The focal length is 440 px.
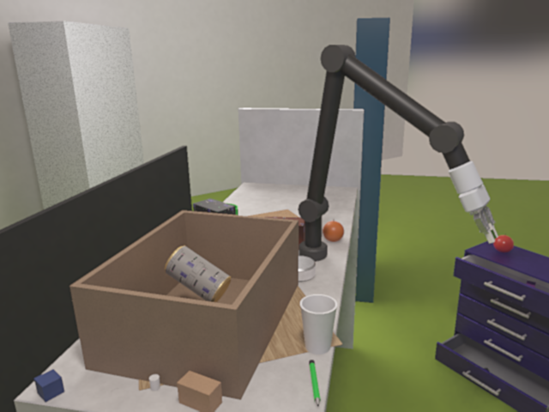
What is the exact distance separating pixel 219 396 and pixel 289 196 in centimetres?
114.4

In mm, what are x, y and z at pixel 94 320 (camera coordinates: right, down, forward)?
(-307, 196, 771)

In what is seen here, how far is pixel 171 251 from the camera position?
1066mm

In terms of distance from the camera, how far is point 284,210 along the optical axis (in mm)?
1496

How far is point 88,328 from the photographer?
0.780 metres

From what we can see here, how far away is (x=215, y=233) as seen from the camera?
1.105 meters

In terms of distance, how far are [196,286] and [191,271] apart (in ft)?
0.098

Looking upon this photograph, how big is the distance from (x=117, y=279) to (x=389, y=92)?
69.8 cm

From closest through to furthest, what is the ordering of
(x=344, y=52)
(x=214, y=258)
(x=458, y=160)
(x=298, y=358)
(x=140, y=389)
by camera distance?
(x=140, y=389) → (x=298, y=358) → (x=458, y=160) → (x=344, y=52) → (x=214, y=258)

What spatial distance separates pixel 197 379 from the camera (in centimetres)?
72.1

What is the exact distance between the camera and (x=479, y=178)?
3.112 feet

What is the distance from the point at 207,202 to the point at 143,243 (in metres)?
0.293

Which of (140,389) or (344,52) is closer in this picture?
(140,389)

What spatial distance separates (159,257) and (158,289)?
75 mm

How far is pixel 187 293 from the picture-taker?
3.480 feet

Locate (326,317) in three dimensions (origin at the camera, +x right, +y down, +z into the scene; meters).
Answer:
(0.094, 0.201, 0.802)

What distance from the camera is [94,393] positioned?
0.757 meters

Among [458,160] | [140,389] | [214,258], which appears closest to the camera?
[140,389]

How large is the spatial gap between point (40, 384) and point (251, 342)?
13.66 inches

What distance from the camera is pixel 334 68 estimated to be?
3.376 ft

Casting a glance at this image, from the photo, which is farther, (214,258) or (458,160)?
(214,258)

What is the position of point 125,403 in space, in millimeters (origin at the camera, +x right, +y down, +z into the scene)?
(-242, 322, 732)

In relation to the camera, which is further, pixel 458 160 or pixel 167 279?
pixel 167 279
